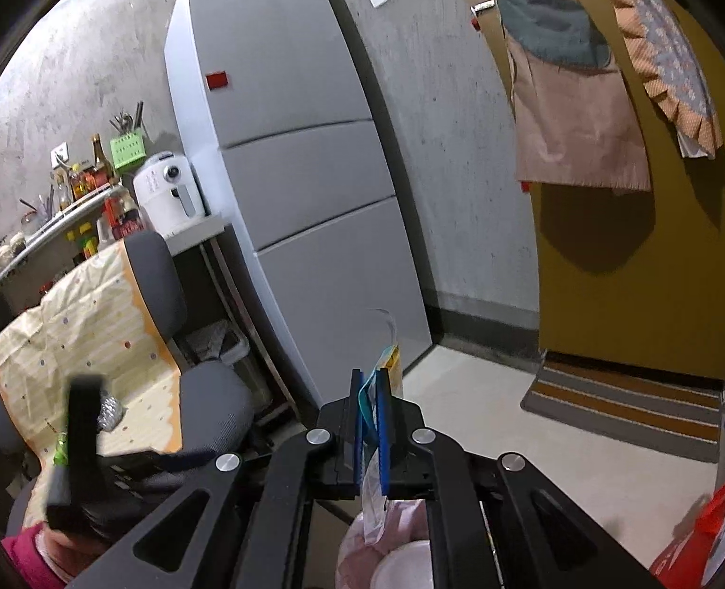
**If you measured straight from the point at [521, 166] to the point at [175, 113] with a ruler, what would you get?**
1.245m

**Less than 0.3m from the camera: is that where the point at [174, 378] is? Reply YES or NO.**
NO

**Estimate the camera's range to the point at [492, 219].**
The camera is 0.786m from the point at [492, 219].

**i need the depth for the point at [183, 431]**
Its depth is about 0.338m.

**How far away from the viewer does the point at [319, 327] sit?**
About 0.786m from the camera.

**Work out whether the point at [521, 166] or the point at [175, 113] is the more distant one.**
Farther: the point at [175, 113]

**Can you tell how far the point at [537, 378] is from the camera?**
Around 0.777m.

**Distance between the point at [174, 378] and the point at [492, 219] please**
About 0.944m, straight-line.

